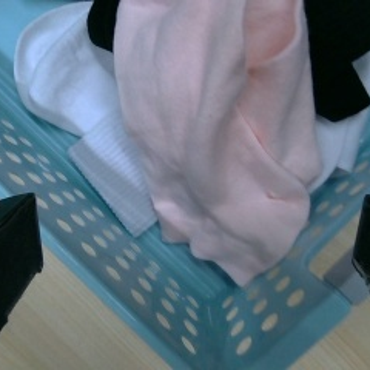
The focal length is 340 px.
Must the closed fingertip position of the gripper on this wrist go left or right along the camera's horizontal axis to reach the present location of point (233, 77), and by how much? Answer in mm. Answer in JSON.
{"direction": "right", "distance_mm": 18}

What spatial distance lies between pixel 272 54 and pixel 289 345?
0.117 meters

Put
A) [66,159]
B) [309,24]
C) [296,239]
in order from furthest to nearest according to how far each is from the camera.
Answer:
[66,159] → [296,239] → [309,24]

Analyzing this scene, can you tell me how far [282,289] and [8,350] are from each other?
18.7cm

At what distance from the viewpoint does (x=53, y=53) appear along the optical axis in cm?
19.6

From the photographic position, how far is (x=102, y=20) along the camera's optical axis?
184 mm

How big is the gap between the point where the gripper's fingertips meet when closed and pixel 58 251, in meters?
0.060

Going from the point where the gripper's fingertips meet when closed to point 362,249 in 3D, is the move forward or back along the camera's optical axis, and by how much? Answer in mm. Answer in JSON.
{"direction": "back", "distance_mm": 24}

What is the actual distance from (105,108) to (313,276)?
0.485ft

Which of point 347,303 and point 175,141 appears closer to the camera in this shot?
point 347,303

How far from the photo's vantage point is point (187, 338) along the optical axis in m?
0.147

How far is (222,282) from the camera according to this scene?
209 mm

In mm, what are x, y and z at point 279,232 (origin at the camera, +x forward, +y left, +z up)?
(180, -50, -25)

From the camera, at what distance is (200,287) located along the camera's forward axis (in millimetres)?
210

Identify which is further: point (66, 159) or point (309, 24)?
point (66, 159)

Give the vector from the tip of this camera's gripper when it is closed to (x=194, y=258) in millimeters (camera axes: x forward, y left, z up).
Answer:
(97, -3, -39)

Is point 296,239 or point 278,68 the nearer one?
point 278,68

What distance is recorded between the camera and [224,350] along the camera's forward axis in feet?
0.488

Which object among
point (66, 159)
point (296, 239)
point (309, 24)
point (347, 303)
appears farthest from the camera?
point (66, 159)

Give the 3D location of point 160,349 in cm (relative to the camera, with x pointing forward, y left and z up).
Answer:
(13.1, 0.9, -6.5)

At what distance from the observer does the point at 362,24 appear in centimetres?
15.4

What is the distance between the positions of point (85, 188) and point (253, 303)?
0.386 feet

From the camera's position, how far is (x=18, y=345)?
0.219 m

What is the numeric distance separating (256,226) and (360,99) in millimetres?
83

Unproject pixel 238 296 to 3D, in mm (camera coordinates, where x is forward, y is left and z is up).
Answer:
(185, -29, -61)

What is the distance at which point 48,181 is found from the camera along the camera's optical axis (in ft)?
0.564

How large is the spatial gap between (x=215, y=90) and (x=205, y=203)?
62 millimetres
